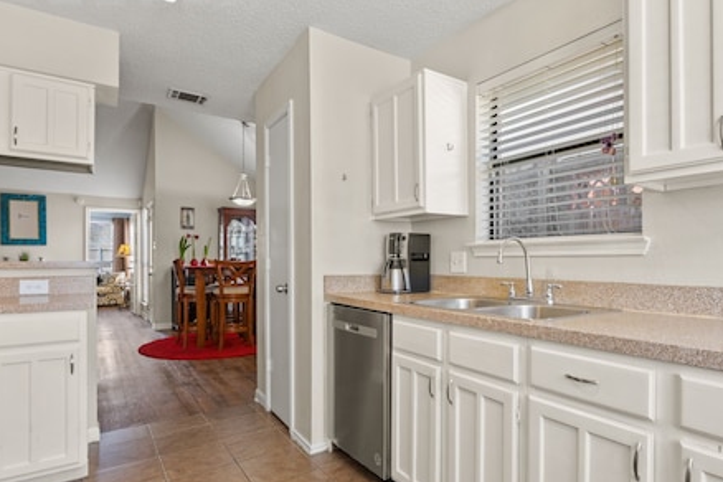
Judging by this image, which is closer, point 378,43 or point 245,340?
point 378,43

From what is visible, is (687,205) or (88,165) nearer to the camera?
(687,205)

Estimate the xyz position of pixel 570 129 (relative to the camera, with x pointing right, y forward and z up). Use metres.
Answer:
(1.00, 2.05, 0.53)

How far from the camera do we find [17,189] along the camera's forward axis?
8939mm

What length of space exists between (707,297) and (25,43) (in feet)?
12.0

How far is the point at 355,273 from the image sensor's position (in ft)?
9.08

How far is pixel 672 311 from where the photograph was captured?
4.95ft

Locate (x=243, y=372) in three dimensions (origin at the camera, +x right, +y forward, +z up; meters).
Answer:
(-1.13, 4.49, -1.30)

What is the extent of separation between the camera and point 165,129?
24.7 feet

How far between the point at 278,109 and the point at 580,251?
7.39 ft

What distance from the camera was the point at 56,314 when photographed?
2.29 meters

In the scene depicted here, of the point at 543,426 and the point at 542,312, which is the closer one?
the point at 543,426

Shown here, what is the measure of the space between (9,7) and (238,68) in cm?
122

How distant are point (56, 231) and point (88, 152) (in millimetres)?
7325

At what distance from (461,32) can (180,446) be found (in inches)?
117

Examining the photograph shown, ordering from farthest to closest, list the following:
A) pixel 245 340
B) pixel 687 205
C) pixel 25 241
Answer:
1. pixel 25 241
2. pixel 245 340
3. pixel 687 205

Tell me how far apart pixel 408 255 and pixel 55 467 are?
205 centimetres

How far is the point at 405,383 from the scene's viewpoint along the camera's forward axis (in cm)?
194

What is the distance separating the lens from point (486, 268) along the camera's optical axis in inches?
94.8

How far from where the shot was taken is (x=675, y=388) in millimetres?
958

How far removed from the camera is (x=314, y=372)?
260 centimetres

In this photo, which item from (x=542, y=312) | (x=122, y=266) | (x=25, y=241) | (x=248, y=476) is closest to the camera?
(x=542, y=312)

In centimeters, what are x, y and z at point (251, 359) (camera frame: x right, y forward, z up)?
(-118, 507, -132)
